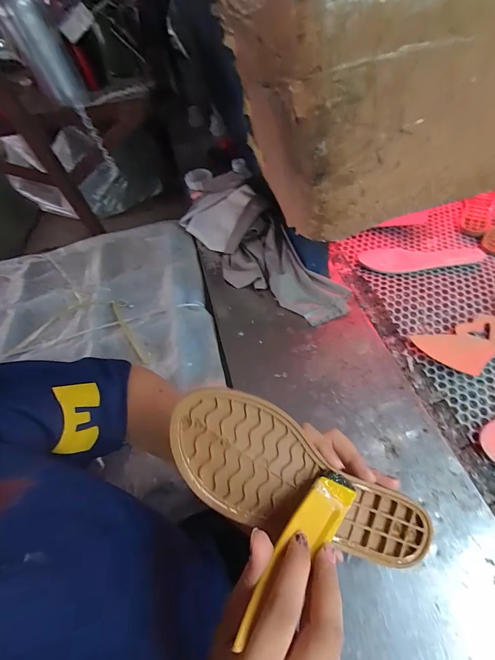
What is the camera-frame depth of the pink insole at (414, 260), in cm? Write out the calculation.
Edge pixels: (358, 262), (484, 259)
Physical size across the line of sight ~ 24.9 cm
Size in the image = sqrt((484 - 358)**2 + (262 - 259)**2) = 126 px
Focal length ~ 300 px
Depth = focal length * physical size / size in the image = 300 * 24.9 / 126 = 59.3 cm
